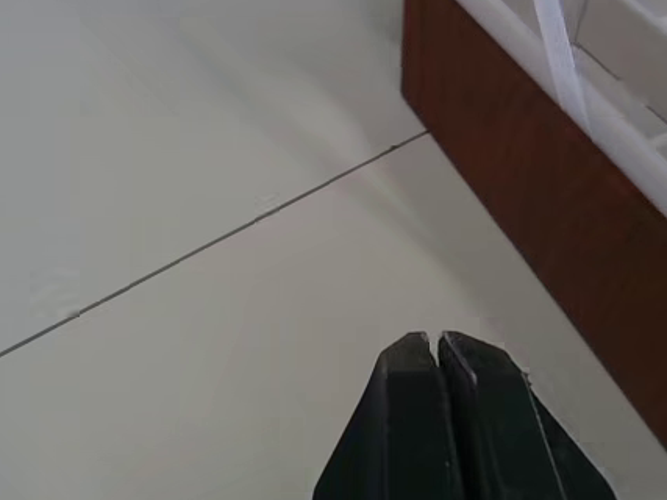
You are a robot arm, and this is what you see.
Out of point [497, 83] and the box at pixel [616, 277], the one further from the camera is point [497, 83].
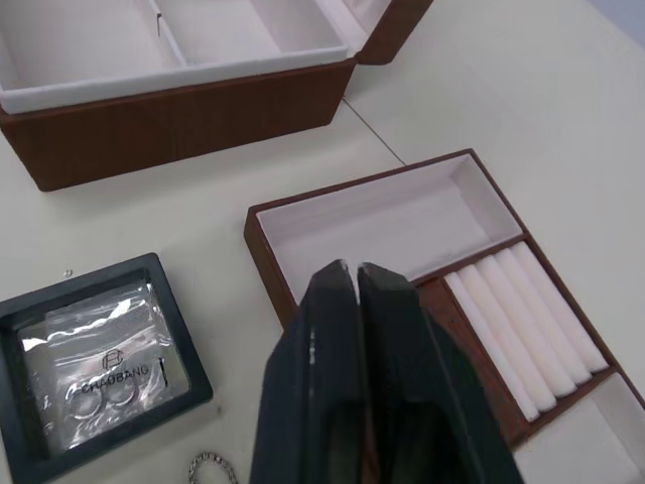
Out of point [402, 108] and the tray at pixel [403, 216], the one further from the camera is point [402, 108].
